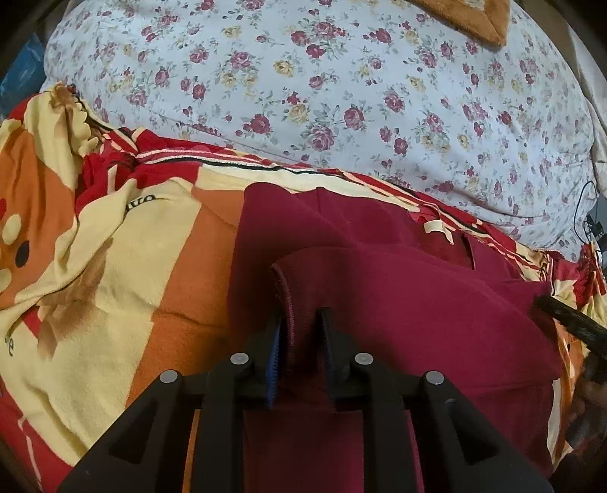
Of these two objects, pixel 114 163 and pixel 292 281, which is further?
pixel 114 163

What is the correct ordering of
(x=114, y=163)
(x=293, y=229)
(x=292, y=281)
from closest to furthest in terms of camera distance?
(x=292, y=281) < (x=293, y=229) < (x=114, y=163)

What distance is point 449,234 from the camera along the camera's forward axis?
0.809 feet

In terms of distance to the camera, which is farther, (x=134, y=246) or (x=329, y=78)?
(x=329, y=78)

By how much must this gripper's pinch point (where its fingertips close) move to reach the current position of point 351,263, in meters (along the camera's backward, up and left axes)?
(-0.003, 0.030, -0.028)

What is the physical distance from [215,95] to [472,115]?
0.361m

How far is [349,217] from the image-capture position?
0.657 ft

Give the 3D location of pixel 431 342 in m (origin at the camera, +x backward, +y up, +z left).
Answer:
(-0.124, -0.055, -0.081)

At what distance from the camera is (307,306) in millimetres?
108

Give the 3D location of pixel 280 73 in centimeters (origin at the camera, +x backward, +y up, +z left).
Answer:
(-21.3, 21.4, 2.7)

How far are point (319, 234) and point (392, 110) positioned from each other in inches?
8.29

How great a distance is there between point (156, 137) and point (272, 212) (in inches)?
9.27

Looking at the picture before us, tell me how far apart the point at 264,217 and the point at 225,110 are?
185 mm

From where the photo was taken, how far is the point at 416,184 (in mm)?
279

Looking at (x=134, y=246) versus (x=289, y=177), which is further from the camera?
(x=289, y=177)

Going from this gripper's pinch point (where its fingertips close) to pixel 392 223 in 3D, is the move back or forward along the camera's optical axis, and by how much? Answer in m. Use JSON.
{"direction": "forward", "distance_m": 0.070}

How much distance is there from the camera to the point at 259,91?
22.2 centimetres

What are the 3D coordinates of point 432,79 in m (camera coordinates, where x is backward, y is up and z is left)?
(-0.218, 0.244, -0.179)

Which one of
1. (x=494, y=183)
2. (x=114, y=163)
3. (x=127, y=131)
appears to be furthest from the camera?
(x=494, y=183)

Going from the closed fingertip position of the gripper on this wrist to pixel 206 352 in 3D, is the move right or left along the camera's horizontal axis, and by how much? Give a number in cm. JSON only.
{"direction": "left", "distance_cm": 5.7}

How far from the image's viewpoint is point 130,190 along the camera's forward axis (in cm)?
17.8

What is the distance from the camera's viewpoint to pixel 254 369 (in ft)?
0.238

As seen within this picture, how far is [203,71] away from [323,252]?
27.4 cm

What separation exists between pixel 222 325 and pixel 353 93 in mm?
274

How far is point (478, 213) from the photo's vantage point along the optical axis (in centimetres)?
29.5

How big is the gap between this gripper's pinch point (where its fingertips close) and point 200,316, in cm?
6.5

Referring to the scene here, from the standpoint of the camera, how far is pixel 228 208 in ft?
0.666
